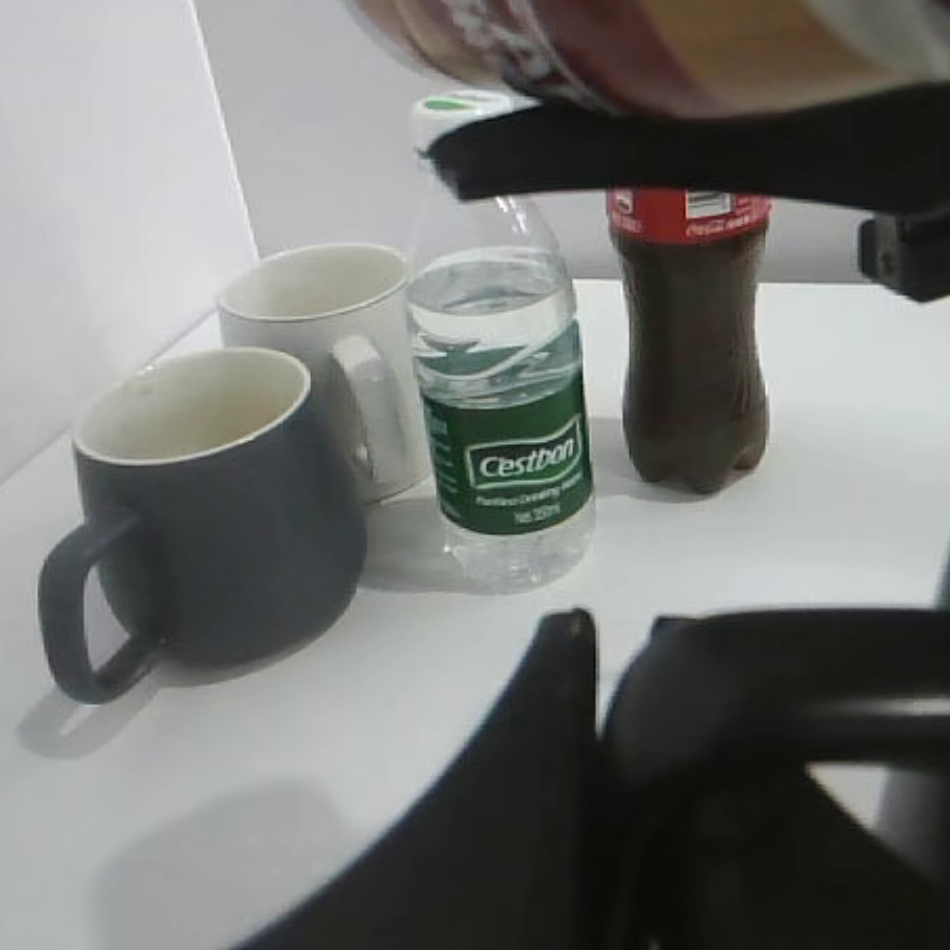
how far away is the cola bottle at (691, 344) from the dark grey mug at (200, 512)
~188 millimeters.
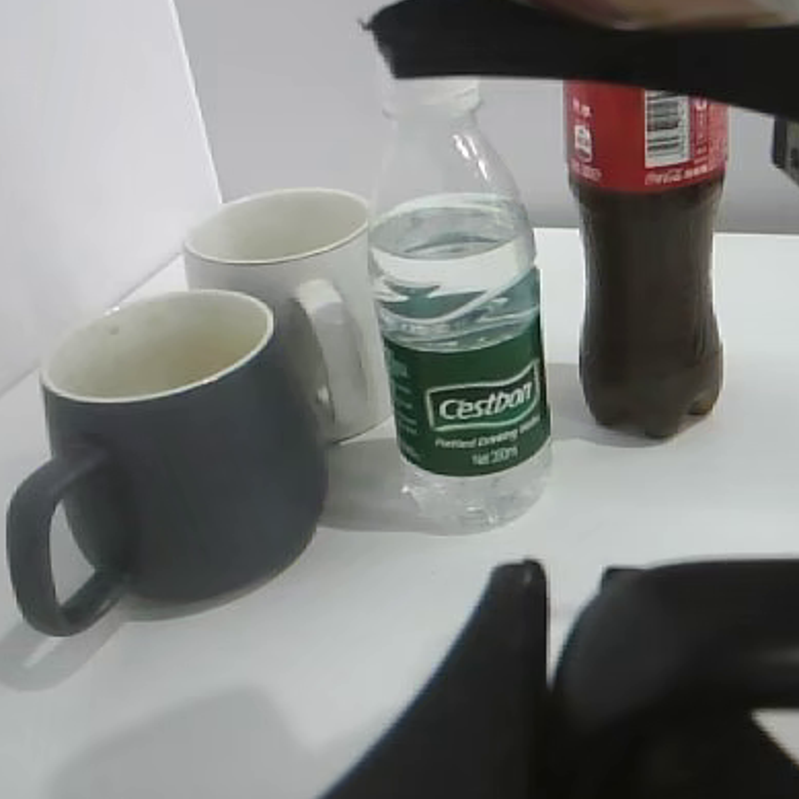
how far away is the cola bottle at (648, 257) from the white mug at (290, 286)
~143 millimeters.
